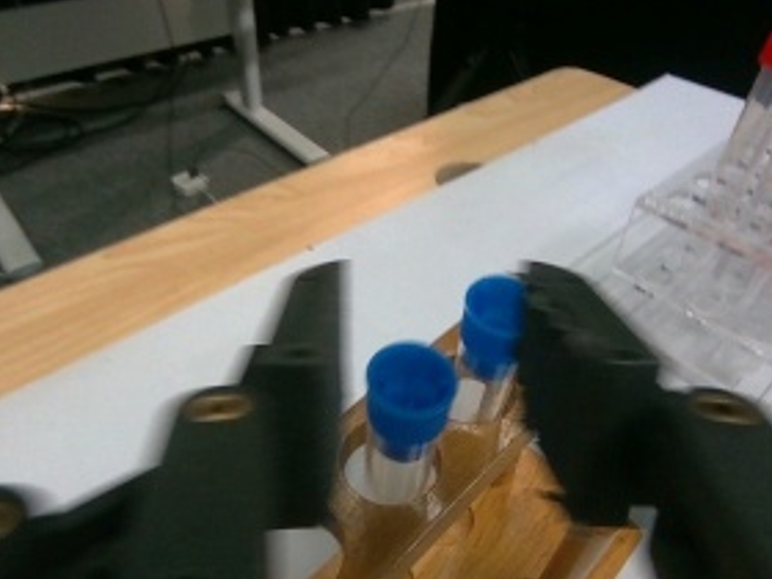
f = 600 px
the blue cap at (x=412, y=381) breadth (m) = 0.012
the blue-capped tube at (x=492, y=299) depth (m) = 0.107
max dimension of the blue cap at (x=412, y=381) (m) = 0.018
estimated 3D distance, the blue-capped tube at (x=492, y=299) to the blue cap at (x=412, y=381) (m) = 0.025
